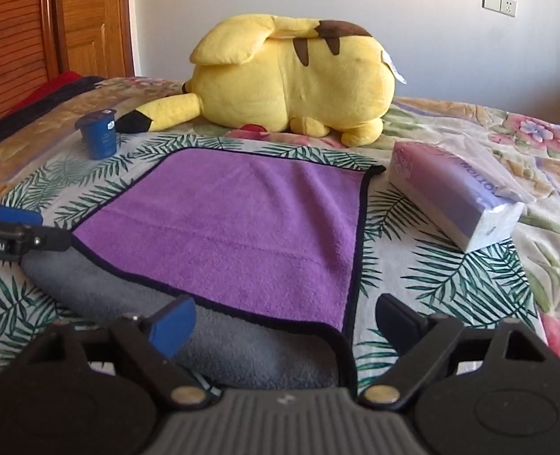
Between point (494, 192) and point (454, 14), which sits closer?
point (494, 192)

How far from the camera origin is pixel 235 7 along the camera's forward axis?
1386 mm

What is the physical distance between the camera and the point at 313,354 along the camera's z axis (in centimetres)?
18.7

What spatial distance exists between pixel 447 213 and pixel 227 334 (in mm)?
249

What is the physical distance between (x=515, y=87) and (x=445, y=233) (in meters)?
1.451

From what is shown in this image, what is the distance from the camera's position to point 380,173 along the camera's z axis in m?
0.426

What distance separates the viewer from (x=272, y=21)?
0.519 meters

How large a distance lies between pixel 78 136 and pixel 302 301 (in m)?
0.581

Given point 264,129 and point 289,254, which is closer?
point 289,254

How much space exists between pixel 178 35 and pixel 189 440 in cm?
195.2

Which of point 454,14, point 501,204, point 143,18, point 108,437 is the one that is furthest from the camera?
point 143,18

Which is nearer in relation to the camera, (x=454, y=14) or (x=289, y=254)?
(x=289, y=254)

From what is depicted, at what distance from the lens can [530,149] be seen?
1.918 feet

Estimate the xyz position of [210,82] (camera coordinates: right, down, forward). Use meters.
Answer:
(-0.126, -0.261, 0.547)

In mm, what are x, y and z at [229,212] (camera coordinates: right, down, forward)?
(-52, -15, 339)

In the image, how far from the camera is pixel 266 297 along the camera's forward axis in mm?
251

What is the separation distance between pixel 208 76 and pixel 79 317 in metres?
0.473

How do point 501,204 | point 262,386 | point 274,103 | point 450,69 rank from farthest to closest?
point 450,69, point 274,103, point 501,204, point 262,386

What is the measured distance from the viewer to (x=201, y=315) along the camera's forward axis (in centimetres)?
22.3

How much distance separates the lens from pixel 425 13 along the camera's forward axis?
114.9 cm

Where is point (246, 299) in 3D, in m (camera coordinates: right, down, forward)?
(-0.026, 0.055, 0.248)

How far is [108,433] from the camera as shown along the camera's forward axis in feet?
0.140

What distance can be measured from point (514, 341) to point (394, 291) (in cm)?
19.1
